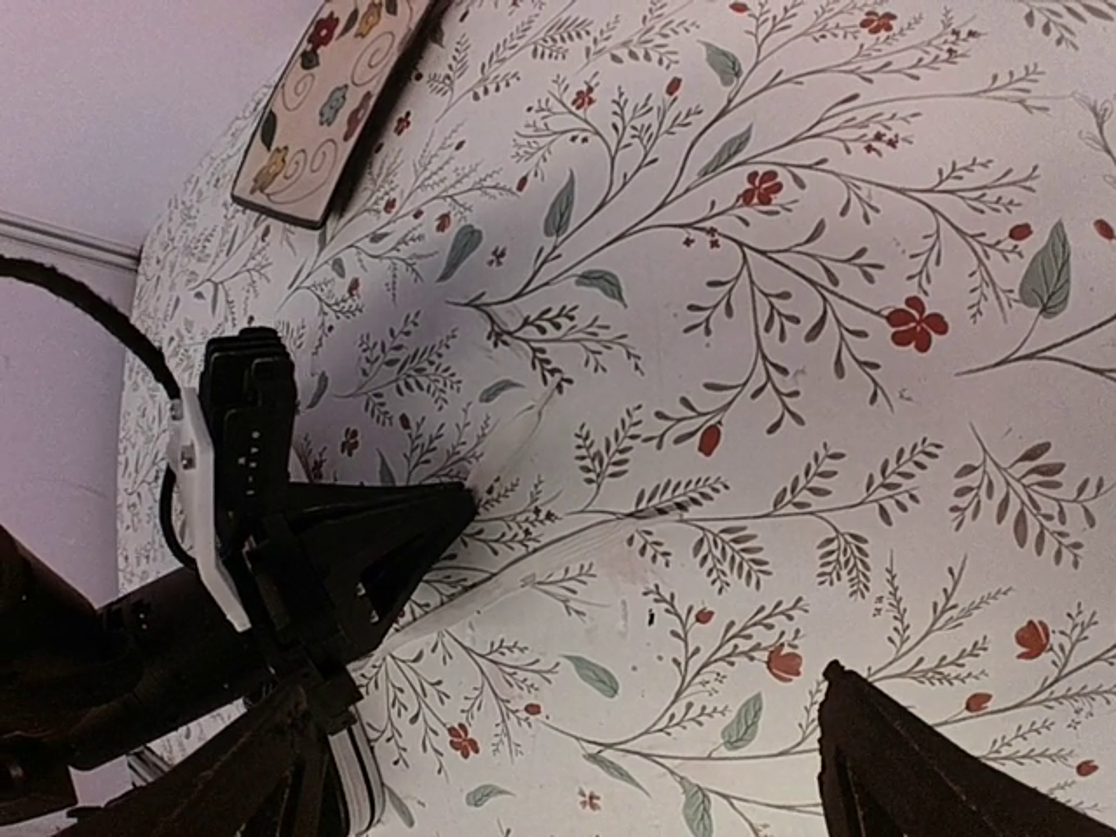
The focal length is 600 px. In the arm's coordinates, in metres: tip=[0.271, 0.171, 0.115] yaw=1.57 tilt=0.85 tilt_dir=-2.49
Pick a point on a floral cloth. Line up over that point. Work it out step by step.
Floral cloth: at (792, 239)
Going straight down, the gripper lands at: (755, 622)
Error right in the image ≈ 0.025 m
Error up in the image ≈ 0.129 m
Image right, in the arm's axes = (cos(yaw), sin(yaw)) = (cos(1.57), sin(1.57)) = (0.001, 1.000)
Image up, in the arm's axes = (-sin(yaw), cos(yaw)) = (-1.000, 0.001)
Move = error right × image right + error up × image up = 0.025 × (0.001, 1.000) + 0.129 × (-1.000, 0.001) = (-0.129, 0.025) m
New position = tip + move = (0.271, 0.171) + (-0.129, 0.025) = (0.142, 0.196) m
Distance to move = √((-0.129)² + 0.025²) = 0.131 m
Lined up already (within 0.02 m)? 0.131 ≥ 0.02, so no
